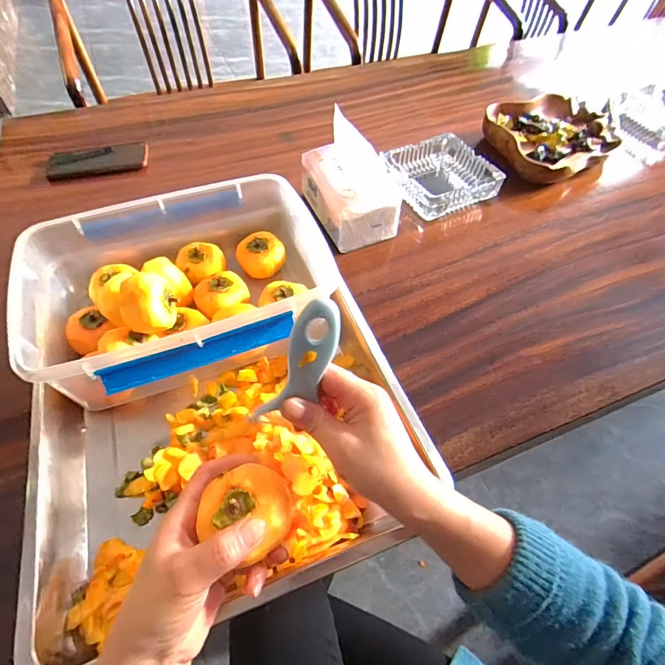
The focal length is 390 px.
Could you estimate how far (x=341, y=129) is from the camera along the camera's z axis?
0.55m

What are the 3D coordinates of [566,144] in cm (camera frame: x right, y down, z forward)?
(42.3, -33.9, 71.2)

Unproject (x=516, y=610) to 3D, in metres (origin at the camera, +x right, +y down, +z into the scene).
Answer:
(0.121, 0.183, 0.259)

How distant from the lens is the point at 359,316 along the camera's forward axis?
1.461 feet

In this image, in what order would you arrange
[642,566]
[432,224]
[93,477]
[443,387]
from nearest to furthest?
[93,477] < [443,387] < [432,224] < [642,566]

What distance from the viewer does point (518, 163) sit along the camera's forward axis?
2.201 feet

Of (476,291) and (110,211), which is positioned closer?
(110,211)

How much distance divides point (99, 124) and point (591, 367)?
929mm

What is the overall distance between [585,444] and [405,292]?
1.02 m

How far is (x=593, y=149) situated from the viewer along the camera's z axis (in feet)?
2.37

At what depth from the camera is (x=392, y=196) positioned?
0.55 metres

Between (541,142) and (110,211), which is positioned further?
(541,142)

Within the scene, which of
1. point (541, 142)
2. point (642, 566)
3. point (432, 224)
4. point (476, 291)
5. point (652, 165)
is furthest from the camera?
point (642, 566)

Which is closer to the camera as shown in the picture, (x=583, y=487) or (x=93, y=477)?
(x=93, y=477)

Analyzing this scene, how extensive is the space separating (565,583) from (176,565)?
9.77 inches

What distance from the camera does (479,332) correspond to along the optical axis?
0.50 metres

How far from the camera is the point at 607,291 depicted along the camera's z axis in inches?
22.07

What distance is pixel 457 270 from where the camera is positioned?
56.1 cm

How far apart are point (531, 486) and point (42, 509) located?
1.17 m

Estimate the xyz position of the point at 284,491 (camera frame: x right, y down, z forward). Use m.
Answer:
(-0.033, 0.110, 0.273)

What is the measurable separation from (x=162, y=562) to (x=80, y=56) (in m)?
1.56

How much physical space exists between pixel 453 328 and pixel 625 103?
712mm

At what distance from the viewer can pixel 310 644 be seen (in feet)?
1.47
